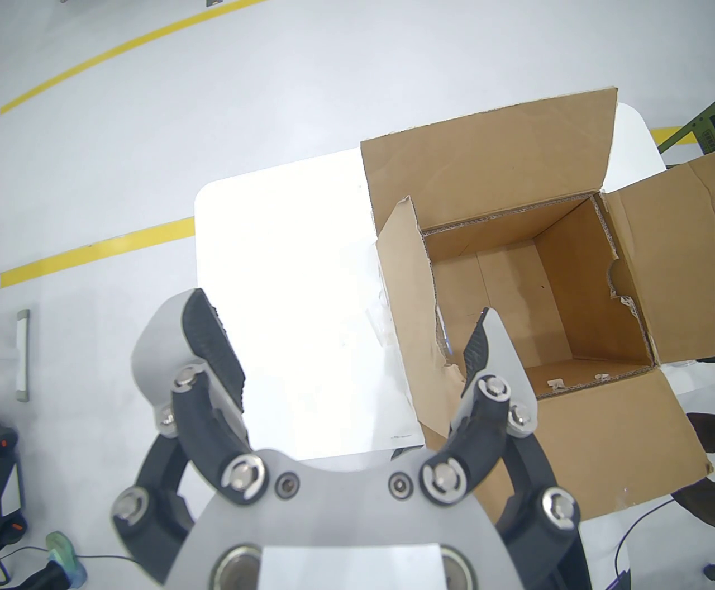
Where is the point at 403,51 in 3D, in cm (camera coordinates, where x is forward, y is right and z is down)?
(129.9, 28.5, -125.5)

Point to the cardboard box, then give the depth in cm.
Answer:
(586, 424), 27.3 cm

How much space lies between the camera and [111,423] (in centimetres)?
114.6

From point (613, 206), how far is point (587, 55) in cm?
168.4

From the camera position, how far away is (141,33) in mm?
1545

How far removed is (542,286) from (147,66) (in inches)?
90.91

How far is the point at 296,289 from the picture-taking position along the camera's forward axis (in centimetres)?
52.6

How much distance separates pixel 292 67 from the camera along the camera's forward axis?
135.0 cm

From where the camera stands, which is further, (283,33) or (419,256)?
(283,33)

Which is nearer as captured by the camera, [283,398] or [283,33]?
[283,398]

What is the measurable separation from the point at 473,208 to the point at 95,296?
1682mm

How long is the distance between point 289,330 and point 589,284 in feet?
1.619

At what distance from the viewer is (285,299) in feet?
1.724

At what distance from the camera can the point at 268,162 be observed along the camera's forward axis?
49.75 inches

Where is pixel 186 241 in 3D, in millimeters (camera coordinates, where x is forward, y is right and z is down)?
(1250, -766, -265)

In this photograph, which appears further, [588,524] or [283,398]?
[588,524]

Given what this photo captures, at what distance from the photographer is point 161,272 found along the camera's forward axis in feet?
4.061

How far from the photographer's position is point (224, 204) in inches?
22.61
